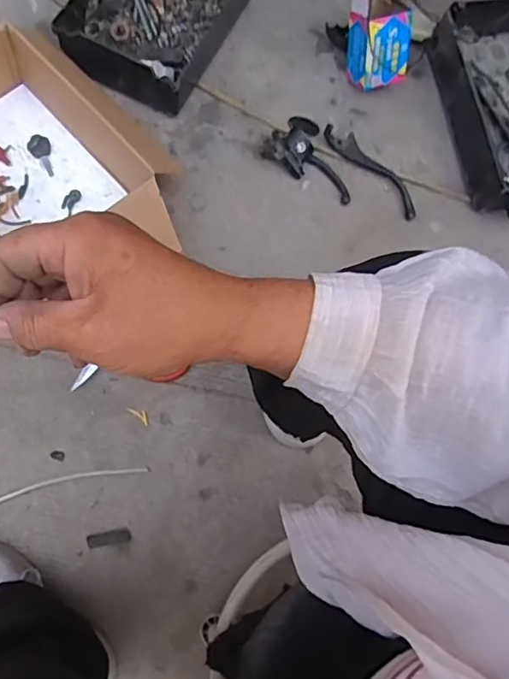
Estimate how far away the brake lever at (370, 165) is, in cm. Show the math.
Edge pixels: (325, 126), (416, 212)
Actual size: about 19.2 cm
Apparent size = sqrt((416 - 325)^2 + (212 - 126)^2) = 125 px
Focal length: about 560 px
Depth = focal length * actual size / apparent size = 560 * 19.2 / 125 = 86.0 cm
